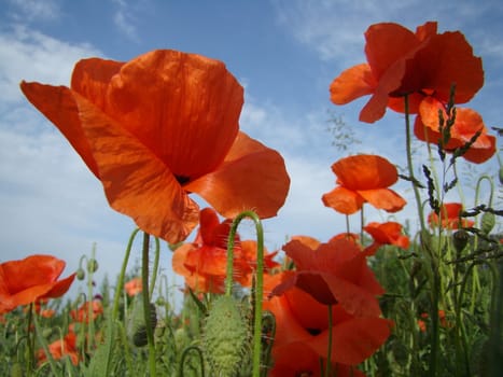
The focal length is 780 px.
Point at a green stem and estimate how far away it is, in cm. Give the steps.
Pixel: (410, 162)
Opposite edges: (405, 95), (421, 229)
Size in the image = √((421 - 405)² + (229 - 95)²) = 135 px
True size ≈ 5.7 cm
Distance from the camera = focal length × true size / size in the image = 780 × 5.7 / 135 = 32.9 cm
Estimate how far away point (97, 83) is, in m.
0.220
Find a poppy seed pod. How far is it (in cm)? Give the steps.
Pixel: (140, 324)
Opposite edges: (136, 346), (150, 304)
Size in the image = √((150 - 136)² + (346 - 304)²) = 44 px
True size ≈ 1.6 cm
Distance from the camera = focal length × true size / size in the image = 780 × 1.6 / 44 = 28.4 cm
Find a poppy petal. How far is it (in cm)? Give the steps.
Pixel: (137, 178)
Opposite edges: (74, 95), (184, 238)
Size in the image = √((184 - 74)² + (238 - 95)²) = 180 px
True size ≈ 4.8 cm
Distance from the camera = focal length × true size / size in the image = 780 × 4.8 / 180 = 20.8 cm
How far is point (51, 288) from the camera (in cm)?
36.8
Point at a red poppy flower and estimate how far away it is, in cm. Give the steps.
Pixel: (165, 138)
Opposite edges: (23, 82), (283, 200)
Size in the image = √((283 - 23)² + (200 - 82)²) = 286 px
True size ≈ 8.1 cm
Distance from the camera = focal length × true size / size in the image = 780 × 8.1 / 286 = 22.1 cm
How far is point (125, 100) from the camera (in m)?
0.216
